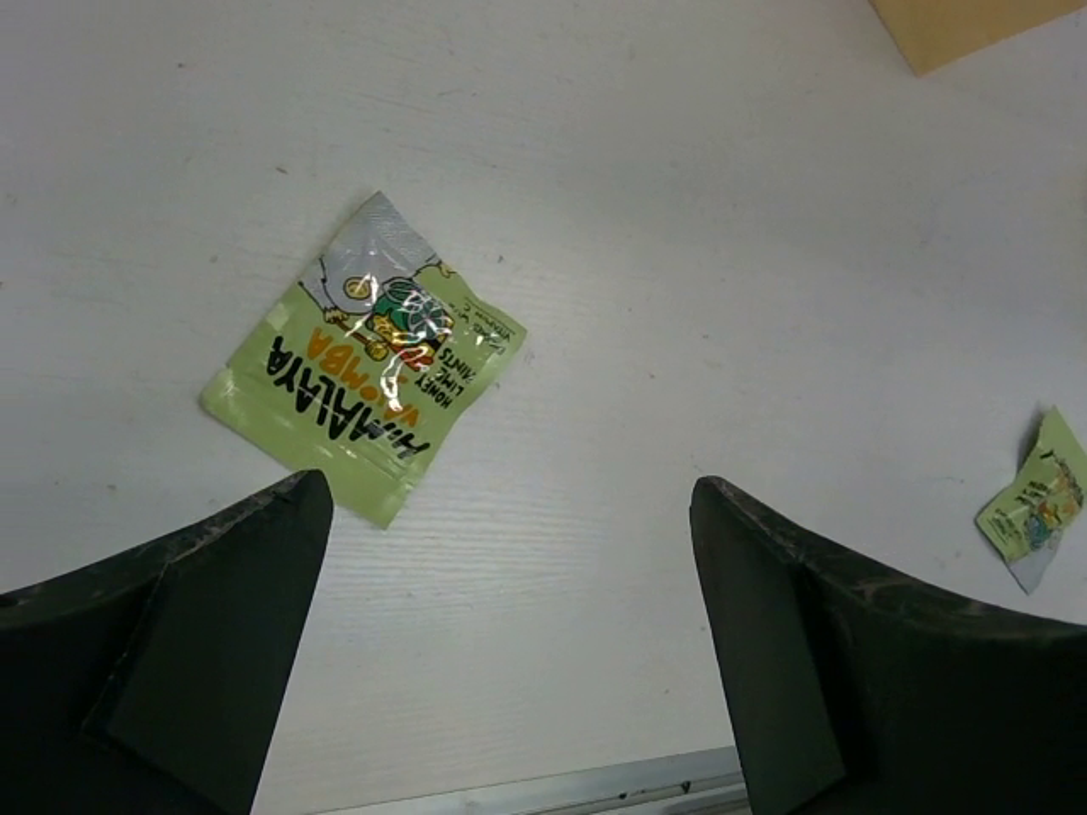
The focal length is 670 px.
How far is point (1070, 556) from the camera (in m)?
0.481
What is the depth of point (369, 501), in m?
0.278
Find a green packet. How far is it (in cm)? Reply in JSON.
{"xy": [357, 374], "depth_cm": 26.9}
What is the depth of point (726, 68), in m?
0.333
